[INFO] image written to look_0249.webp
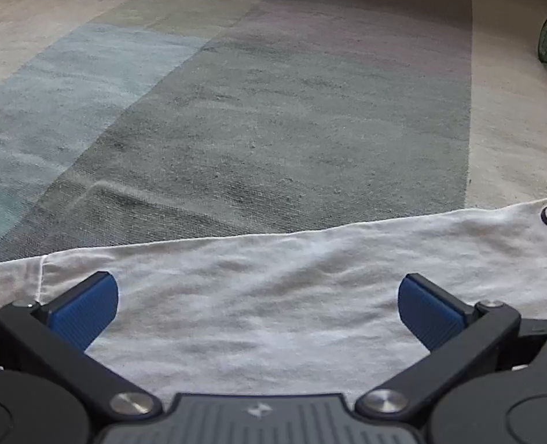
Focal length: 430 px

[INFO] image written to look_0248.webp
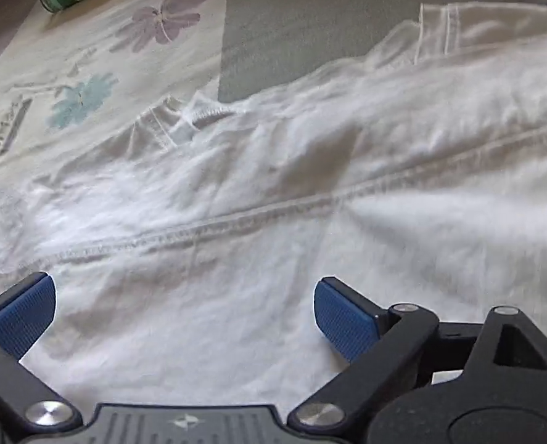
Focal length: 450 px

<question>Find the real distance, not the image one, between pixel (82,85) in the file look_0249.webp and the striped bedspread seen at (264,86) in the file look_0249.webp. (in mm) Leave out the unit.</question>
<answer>159</answer>
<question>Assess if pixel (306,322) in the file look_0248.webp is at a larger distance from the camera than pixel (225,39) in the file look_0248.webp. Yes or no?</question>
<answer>No.</answer>
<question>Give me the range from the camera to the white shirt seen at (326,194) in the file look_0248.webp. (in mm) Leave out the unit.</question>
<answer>193</answer>
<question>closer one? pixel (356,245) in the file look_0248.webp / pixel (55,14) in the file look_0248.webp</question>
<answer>pixel (356,245) in the file look_0248.webp</answer>
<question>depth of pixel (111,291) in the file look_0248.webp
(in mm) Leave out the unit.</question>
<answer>203</answer>
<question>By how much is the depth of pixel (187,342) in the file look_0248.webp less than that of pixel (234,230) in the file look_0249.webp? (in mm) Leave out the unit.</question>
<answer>44</answer>
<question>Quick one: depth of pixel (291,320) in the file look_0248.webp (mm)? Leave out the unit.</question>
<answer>169</answer>
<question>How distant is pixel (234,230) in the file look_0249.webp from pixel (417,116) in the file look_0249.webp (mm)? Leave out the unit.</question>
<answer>159</answer>
